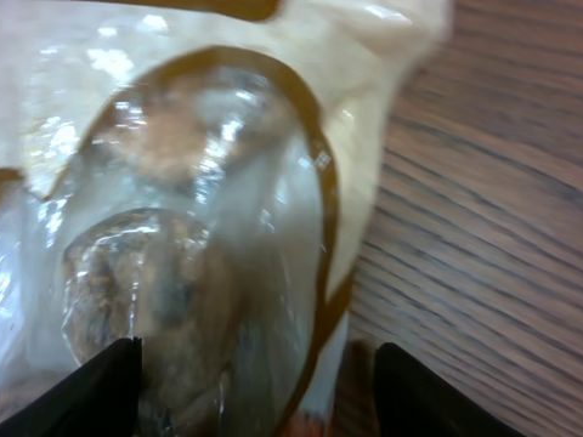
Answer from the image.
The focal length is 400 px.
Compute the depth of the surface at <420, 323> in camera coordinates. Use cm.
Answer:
11.1 centimeters.
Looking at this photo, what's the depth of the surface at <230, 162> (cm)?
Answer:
12.1 centimeters.
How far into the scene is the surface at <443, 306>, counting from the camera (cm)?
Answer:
11.2 centimeters.
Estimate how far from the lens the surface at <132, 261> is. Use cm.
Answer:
11.1 centimeters.
